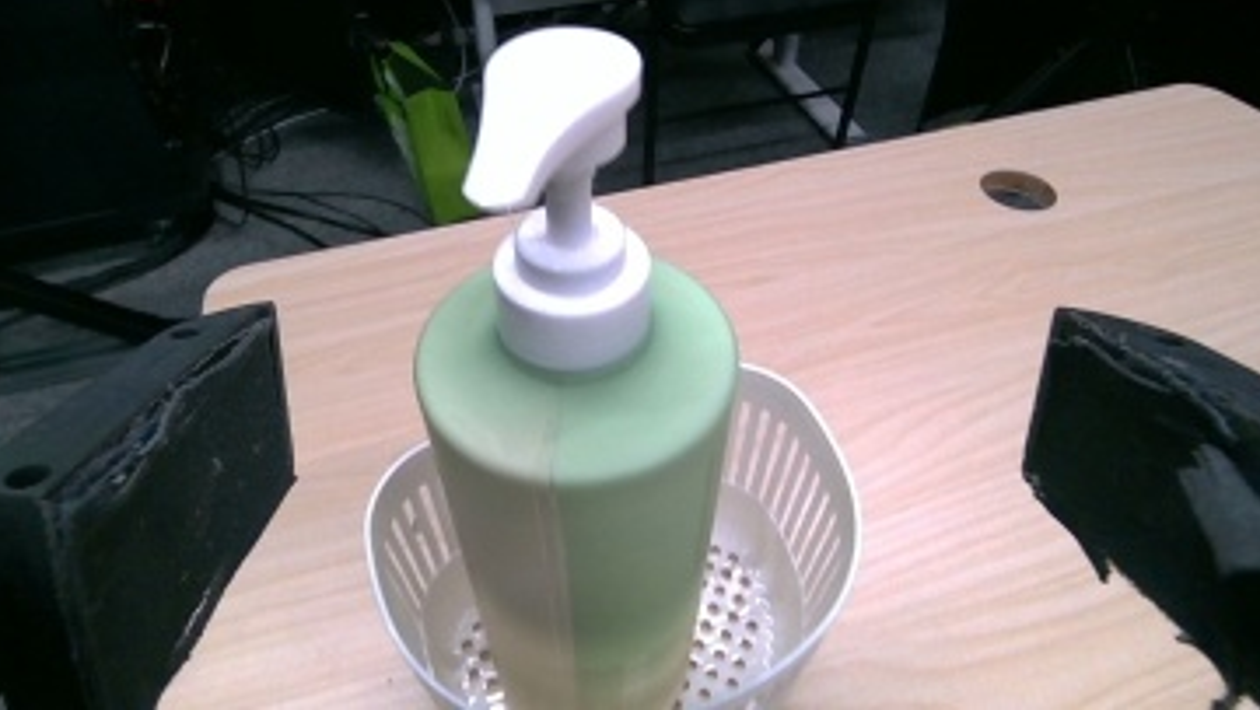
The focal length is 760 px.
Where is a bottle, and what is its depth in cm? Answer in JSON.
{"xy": [575, 372], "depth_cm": 14.6}
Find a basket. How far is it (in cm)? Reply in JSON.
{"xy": [785, 529], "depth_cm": 30.4}
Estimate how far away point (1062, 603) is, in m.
0.318
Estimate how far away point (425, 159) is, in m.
1.423
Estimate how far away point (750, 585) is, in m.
0.313
